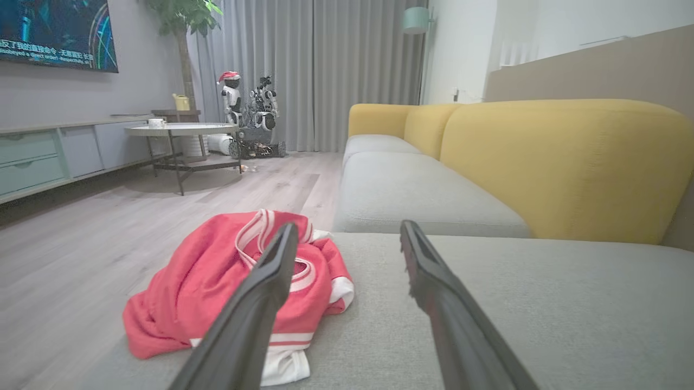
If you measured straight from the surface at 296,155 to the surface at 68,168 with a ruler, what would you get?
roughly 224 centimeters
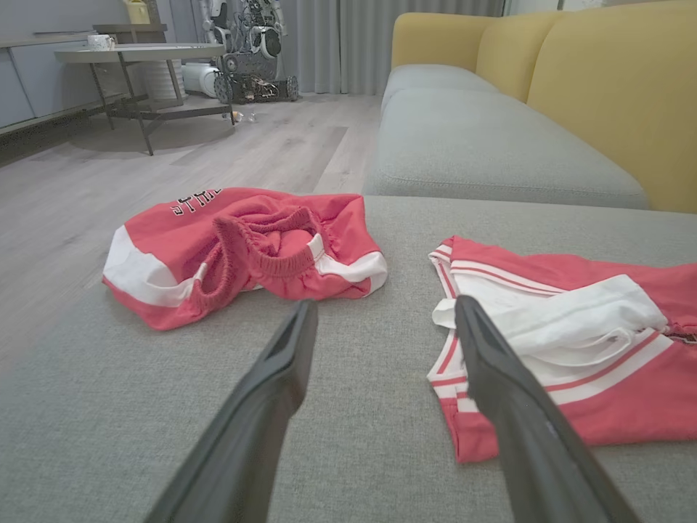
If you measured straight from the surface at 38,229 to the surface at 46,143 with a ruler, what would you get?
roughly 118 centimeters
